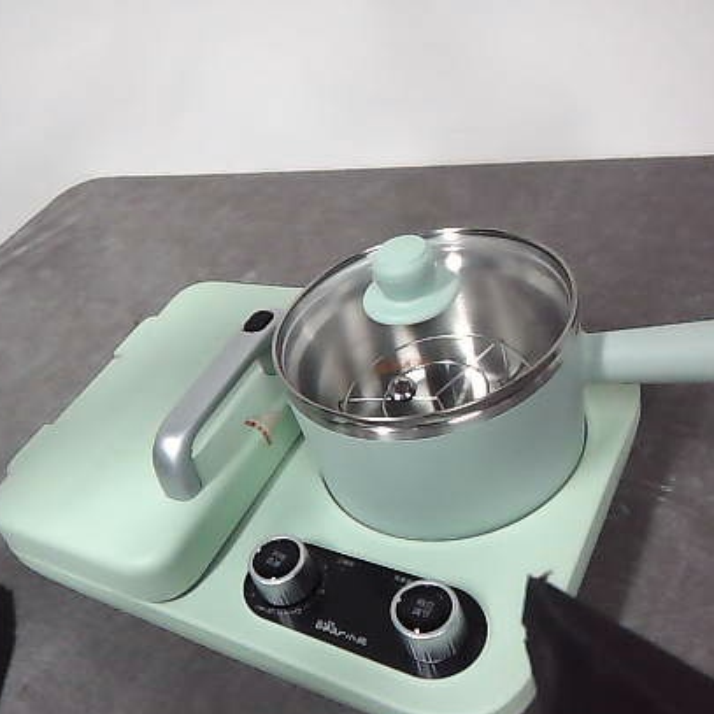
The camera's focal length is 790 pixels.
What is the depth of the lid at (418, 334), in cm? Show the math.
Real size ≈ 15.4 cm
Endpoints: (285, 379), (573, 283)
Size in the image = sqrt((573 - 285)^2 + (379 - 283)^2) = 304 px
Distance from the camera = focal length * real size / size in the image = 790 * 15.4 / 304 = 40.0 cm
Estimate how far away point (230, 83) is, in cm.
87.5
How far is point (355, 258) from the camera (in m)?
0.46
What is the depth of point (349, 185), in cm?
85.3
